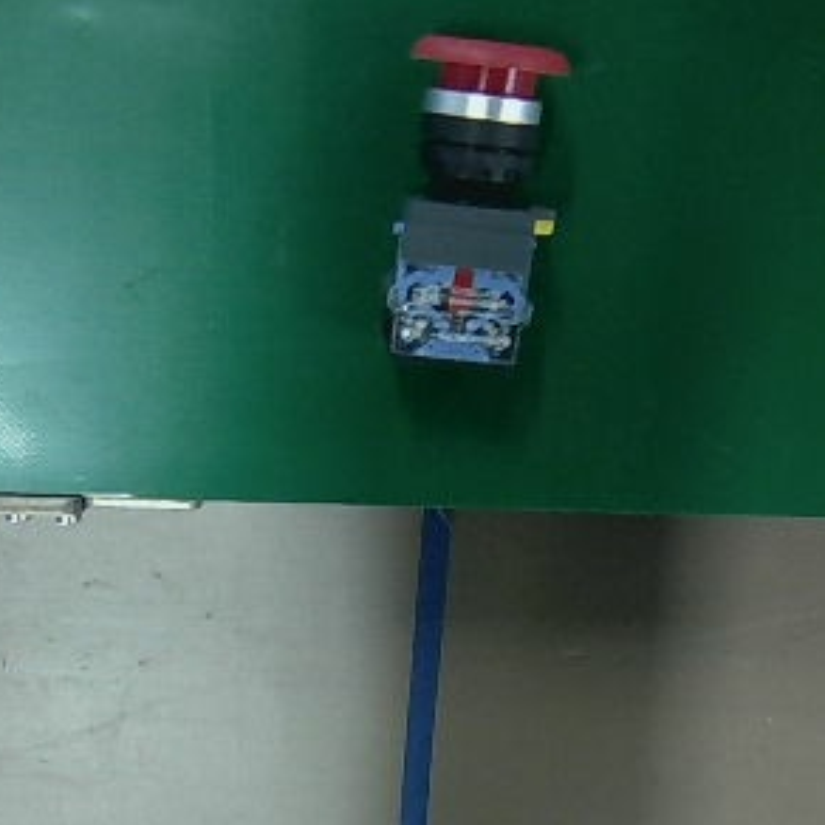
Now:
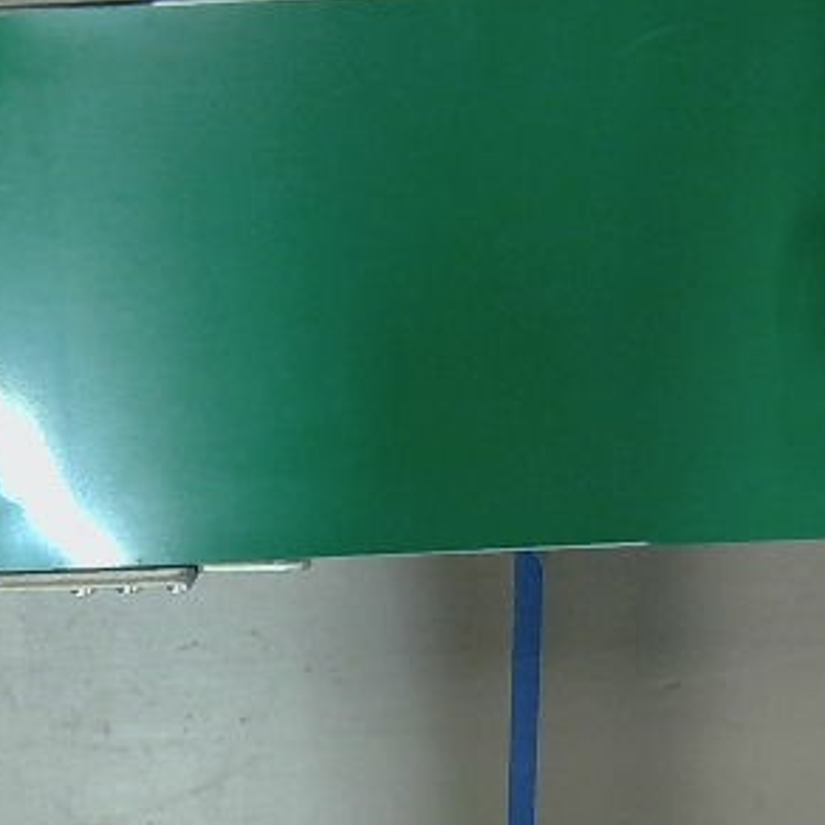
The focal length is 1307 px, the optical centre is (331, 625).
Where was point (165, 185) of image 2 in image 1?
[65, 104]
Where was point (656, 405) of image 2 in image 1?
[554, 366]
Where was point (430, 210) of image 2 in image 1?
[334, 150]
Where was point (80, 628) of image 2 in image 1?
out of view
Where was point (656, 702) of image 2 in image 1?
[558, 673]
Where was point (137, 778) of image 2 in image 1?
[32, 713]
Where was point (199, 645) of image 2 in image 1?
[100, 583]
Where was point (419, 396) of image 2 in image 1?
[315, 340]
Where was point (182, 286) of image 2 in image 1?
[79, 210]
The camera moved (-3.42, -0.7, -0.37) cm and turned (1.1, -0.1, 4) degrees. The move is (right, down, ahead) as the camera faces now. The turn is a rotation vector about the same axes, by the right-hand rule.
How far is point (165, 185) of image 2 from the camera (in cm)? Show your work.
Same point in image 1: (65, 104)
Lens distortion: small
Corrected for the turn = (65, 104) rotated by (-1.1, 0.1, -4) degrees = (35, 153)
Parallax in x = 35 - 165 = -130 px
Pixels from centre = 35 - 331 = -296 px
Depth = (focal length * move right - pixels from centre * move ahead) / parallax = (1307 * (-3.42) - (-296) * (-0.37)) / (-130) = (-4469.94 - 109.52) / (-130) = -4579.46 / (-130) = 35.2 cm
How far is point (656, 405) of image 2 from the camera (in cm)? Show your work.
Same point in image 1: (554, 366)
Lens distortion: small
Corrected for the turn = (554, 366) rotated by (-1.1, 0.1, -4) degrees = (538, 377)
Parallax in x = 538 - 656 = -118 px
Pixels from centre = 538 - 331 = 207 px
Depth = (focal length * move right - pixels from centre * move ahead) / parallax = (1307 * (-3.42) - 207 * (-0.37)) / (-118) = (-4469.94 - (-76.59)) / (-118) = -4393.35 / (-118) = 37.2 cm
